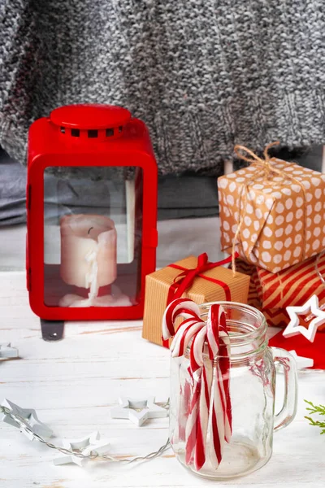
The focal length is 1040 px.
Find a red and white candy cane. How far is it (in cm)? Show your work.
Location: (203, 378)
Edge pixels: (195, 303), (216, 468)
Span in pixels = √((216 - 195)² + (468 - 303)²) = 166 px
Actual span ≈ 12.0 cm
Depth = focal length × actual span / span in pixels = 1040 × 12.0 / 166 = 75.2 cm
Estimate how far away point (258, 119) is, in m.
1.084
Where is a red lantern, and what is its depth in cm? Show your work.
Location: (89, 214)
Edge pixels: (88, 318), (93, 105)
Span in pixels = √((93 - 88)² + (318 - 105)²) = 213 px
Actual span ≈ 19.3 cm
Depth = focal length × actual span / span in pixels = 1040 × 19.3 / 213 = 94.2 cm
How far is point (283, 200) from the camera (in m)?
0.923
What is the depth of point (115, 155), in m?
0.912
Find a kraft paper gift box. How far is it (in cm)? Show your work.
Location: (195, 292)
Edge pixels: (145, 307), (247, 275)
Span in pixels = √((247 - 145)² + (307 - 275)²) = 107 px
Actual span ≈ 9.4 cm
Depth = focal length × actual span / span in pixels = 1040 × 9.4 / 107 = 91.4 cm
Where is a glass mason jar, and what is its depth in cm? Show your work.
Location: (241, 396)
Edge pixels: (217, 479), (256, 310)
Span in pixels = √((256 - 217)² + (479 - 310)²) = 173 px
Actual span ≈ 13.0 cm
Depth = focal length × actual span / span in pixels = 1040 × 13.0 / 173 = 78.2 cm
